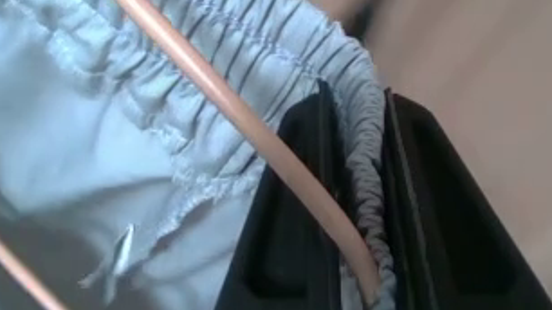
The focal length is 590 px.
I'd like the distance from the camera to point (455, 22).
A. 81 cm B. 146 cm
A
In this picture, how far from the camera is point (533, 130)?
A. 44 cm B. 90 cm
B
Could you estimate how far point (426, 42) is from the camera?
A. 56 cm B. 85 cm
B
What is the distance between the camera and point (513, 177)?
A. 689 cm B. 98 cm C. 187 cm D. 359 cm
B
So how far away from us is point (414, 17) in this picture?
A. 52 cm B. 82 cm C. 206 cm D. 130 cm
B
Report the point-to-point distance between point (426, 42) and point (543, 40).
A. 10 cm B. 27 cm C. 16 cm D. 45 cm
C
From this vantage point, how far off is point (511, 0)?
A. 75 cm B. 41 cm
A
Distance of point (543, 40) from the lens?
A. 225 cm B. 79 cm C. 133 cm
B
